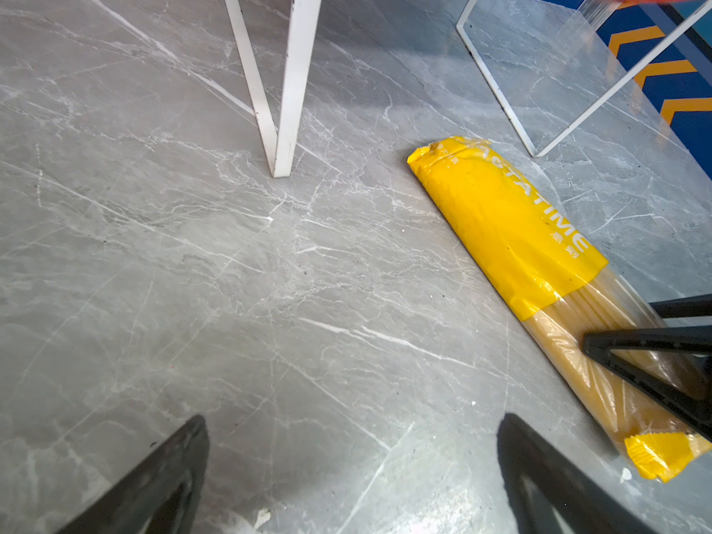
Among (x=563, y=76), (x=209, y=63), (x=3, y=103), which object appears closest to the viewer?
(x=3, y=103)

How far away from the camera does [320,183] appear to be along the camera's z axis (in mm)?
227

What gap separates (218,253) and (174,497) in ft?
0.42

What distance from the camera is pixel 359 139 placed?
0.842ft

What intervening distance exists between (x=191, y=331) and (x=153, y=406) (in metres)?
0.04

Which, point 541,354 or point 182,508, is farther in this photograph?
point 541,354

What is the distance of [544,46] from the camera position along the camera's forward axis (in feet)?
1.50

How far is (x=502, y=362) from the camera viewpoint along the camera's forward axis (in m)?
0.22

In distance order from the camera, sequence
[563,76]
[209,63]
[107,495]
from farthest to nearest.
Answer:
[563,76] → [209,63] → [107,495]

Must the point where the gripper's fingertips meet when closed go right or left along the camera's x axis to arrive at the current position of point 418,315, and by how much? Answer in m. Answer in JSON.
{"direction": "right", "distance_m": 0.043}

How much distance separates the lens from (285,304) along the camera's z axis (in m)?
0.18

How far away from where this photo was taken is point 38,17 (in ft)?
0.68

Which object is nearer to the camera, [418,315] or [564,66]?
[418,315]

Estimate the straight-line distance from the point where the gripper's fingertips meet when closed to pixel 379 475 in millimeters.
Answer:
90

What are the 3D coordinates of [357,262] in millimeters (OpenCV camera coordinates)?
(1, -3, 210)

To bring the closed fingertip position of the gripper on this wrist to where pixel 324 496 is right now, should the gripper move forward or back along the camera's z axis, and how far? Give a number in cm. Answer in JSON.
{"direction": "forward", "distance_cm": 5.7}

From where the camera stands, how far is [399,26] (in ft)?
1.15

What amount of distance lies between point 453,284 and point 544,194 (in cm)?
16.8

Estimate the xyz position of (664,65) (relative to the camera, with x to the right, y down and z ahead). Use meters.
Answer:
(0.567, -0.348, 0.539)

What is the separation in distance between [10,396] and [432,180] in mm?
266

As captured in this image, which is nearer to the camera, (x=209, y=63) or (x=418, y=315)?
(x=418, y=315)

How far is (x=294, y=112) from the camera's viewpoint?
170 millimetres

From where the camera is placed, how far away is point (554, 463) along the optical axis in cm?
7.4

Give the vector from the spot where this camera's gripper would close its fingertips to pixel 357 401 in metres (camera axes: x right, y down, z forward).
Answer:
(0.000, 0.024, 0.080)

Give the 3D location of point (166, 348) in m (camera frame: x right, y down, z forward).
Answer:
(-0.099, 0.039, 0.157)

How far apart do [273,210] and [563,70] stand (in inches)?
19.84

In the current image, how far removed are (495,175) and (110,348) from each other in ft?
0.89
